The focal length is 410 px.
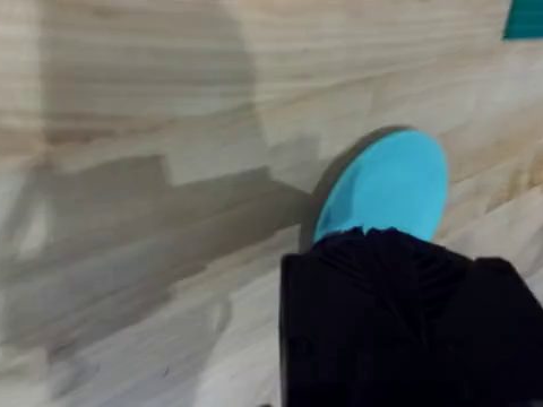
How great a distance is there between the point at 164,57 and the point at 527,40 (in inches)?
10.11

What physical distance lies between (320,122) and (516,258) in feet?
1.108

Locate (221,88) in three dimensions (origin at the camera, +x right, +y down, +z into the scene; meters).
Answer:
(-0.020, -0.045, 0.163)

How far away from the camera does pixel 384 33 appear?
0.664 ft

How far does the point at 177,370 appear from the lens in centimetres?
20.7

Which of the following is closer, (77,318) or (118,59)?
(118,59)

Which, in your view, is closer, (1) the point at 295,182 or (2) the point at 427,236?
(1) the point at 295,182

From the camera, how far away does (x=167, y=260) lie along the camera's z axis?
0.179m

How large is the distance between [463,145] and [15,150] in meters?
0.262

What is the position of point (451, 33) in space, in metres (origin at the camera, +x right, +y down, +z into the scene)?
(0.101, -0.095, 0.232)

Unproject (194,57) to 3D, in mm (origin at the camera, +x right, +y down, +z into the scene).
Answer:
(-28, -54, 152)

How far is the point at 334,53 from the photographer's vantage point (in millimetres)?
189

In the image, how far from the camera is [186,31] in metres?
0.147

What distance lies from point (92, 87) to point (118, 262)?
0.069 m

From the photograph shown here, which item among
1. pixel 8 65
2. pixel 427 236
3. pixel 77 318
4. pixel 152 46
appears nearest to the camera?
pixel 8 65

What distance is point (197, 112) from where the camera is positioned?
0.161 metres

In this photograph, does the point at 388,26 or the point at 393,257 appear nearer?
the point at 393,257

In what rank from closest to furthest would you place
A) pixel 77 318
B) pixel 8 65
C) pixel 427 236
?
1. pixel 8 65
2. pixel 77 318
3. pixel 427 236

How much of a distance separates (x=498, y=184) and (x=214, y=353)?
0.264m

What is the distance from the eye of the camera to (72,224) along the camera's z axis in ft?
0.489

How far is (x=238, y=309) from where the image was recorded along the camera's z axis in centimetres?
21.6

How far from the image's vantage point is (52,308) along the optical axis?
0.157m
